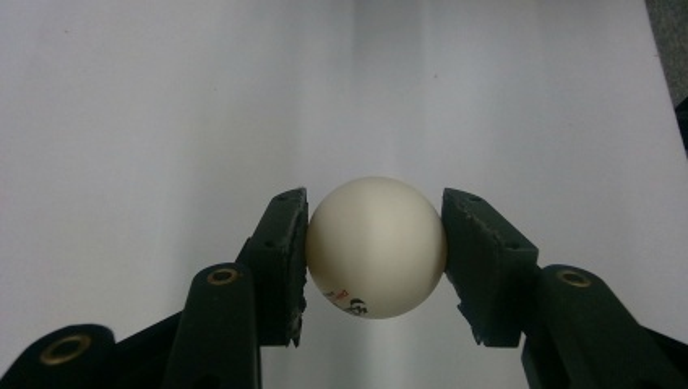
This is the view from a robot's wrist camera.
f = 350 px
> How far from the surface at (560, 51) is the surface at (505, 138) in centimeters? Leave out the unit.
6.5
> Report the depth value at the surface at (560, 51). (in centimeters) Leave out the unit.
20.3
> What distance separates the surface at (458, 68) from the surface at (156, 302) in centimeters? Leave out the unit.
21.9
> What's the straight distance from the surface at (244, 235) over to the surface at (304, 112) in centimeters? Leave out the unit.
8.1
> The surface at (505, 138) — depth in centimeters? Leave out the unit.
19.3
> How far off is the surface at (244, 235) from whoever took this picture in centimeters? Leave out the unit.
19.7
